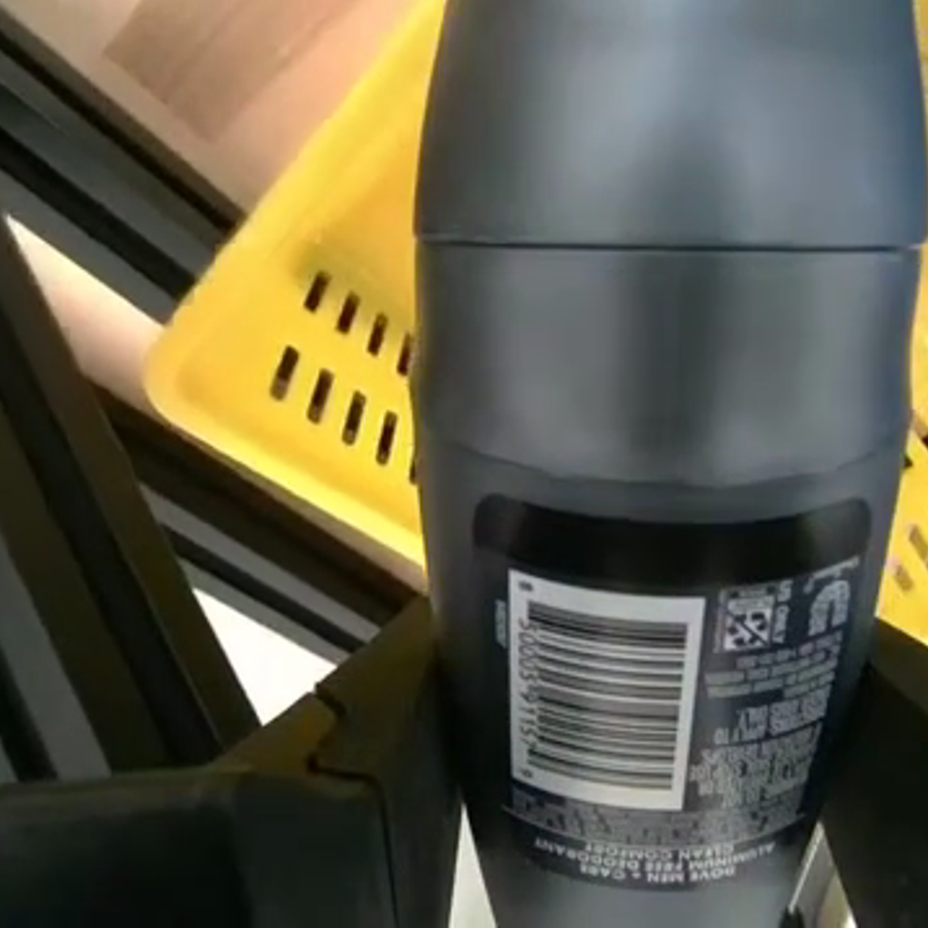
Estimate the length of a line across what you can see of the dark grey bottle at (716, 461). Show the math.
Actual span ≈ 4.3 cm
Edges: (421, 461), (903, 461)
Span in pixels = 903 − 421 = 482 px
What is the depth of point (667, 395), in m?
0.064
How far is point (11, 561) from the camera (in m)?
0.092
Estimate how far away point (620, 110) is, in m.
0.059
